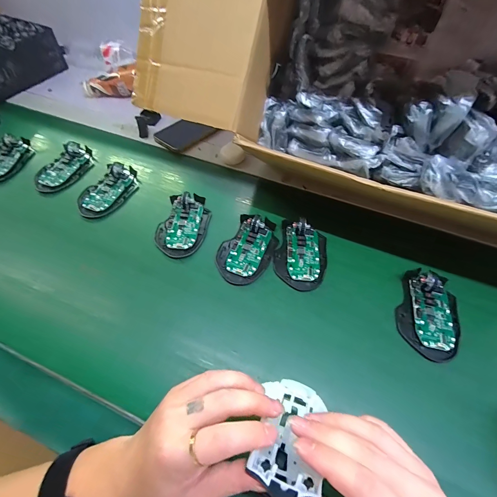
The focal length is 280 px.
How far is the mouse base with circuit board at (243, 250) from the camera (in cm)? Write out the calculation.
Edges: (269, 220), (227, 282)
True span ≈ 10.7 cm
Span in pixels = √((269 - 227)² + (282 - 220)²) = 75 px
Depth = focal length × true span / span in pixels = 280 × 10.7 / 75 = 39.9 cm
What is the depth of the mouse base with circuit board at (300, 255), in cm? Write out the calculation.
Edges: (300, 218), (300, 291)
True span ≈ 10.4 cm
Span in pixels = 291 - 218 = 73 px
Depth = focal length × true span / span in pixels = 280 × 10.4 / 73 = 39.9 cm
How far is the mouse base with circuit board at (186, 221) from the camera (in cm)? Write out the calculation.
Edges: (196, 194), (170, 258)
True span ≈ 10.5 cm
Span in pixels = √((196 - 170)² + (258 - 194)²) = 69 px
Depth = focal length × true span / span in pixels = 280 × 10.5 / 69 = 42.6 cm
